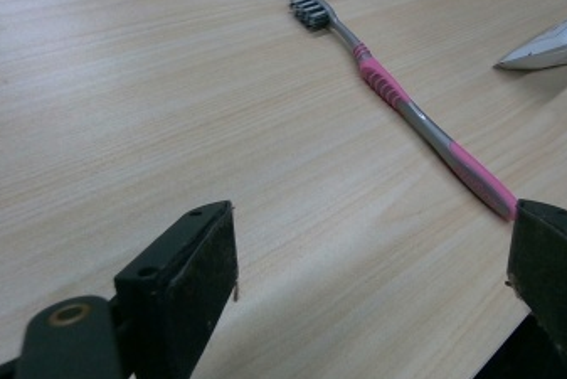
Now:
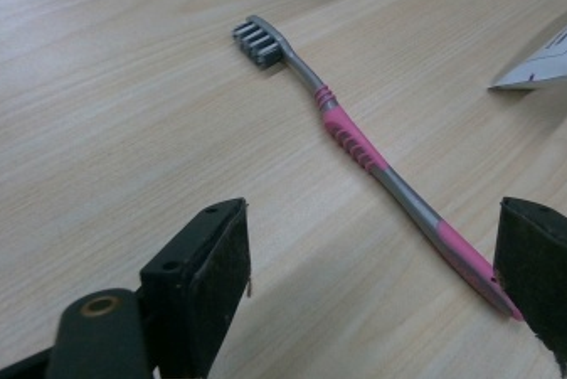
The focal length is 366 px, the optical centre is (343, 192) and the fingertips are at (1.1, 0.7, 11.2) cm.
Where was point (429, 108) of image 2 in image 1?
[444, 74]
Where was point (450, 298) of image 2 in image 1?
[458, 203]
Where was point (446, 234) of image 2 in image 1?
[457, 152]
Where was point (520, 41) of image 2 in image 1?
[522, 37]
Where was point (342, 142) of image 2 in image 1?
[374, 84]
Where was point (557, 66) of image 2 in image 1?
[550, 44]
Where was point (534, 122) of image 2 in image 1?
[530, 94]
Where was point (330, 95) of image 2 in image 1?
[365, 49]
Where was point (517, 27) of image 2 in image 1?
[519, 28]
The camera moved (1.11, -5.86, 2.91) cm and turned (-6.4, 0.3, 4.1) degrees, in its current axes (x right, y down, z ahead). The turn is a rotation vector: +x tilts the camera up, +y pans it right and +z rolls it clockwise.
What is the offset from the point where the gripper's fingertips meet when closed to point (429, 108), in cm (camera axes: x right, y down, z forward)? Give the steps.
Match in image 1: (444, 74)
Lens distortion: small
Corrected for the turn = (444, 74) rotated by (6.4, -0.3, -4.1) degrees = (436, 20)
Parallax in y = 20 - 108 = -88 px
Pixels from centre = 20 - 192 = -172 px
Depth = (focal length * move down - pixels from centre * move ahead) / parallax = (366 * (-5.86) - (-172) * 2.91) / (-88) = (-2144.76 - (-500.52)) / (-88) = -1644.24 / (-88) = 18.7 cm
Right of the camera = (x - centre x) * depth / focal length = (429 - 343) * 18.7 / 366 = 4.4 cm
Down from the camera = (y - centre y) * depth / focal length = (108 - 192) * 18.7 / 366 = -4.3 cm
From the fingertips = (right, down, depth) - fingertips = (4.4, -4.3, 18.7) - (1.1, 0.7, 11.2) = (3.3, -5.0, 7.5) cm
Would closing now pinch that exact spot? no
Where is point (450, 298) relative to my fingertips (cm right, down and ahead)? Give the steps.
Match in image 1: (458, 203)
Lens distortion: small
Corrected for the turn = (458, 203) rotated by (6.4, -0.3, -4.1) degrees = (455, 154)
Parallax in y = 154 - 298 = -144 px
Pixels from centre = 154 - 192 = -38 px
Depth = (focal length * move down - pixels from centre * move ahead) / parallax = (366 * (-5.86) - (-38) * 2.91) / (-144) = (-2144.76 - (-110.58)) / (-144) = -2034.18 / (-144) = 14.1 cm
Right of the camera = (x - centre x) * depth / focal length = (450 - 343) * 14.1 / 366 = 4.1 cm
Down from the camera = (y - centre y) * depth / focal length = (298 - 192) * 14.1 / 366 = 4.1 cm
From the fingertips = (right, down, depth) - fingertips = (4.1, 4.1, 14.1) - (1.1, 0.7, 11.2) = (3.0, 3.4, 2.9) cm
Would closing now pinch that exact spot? no
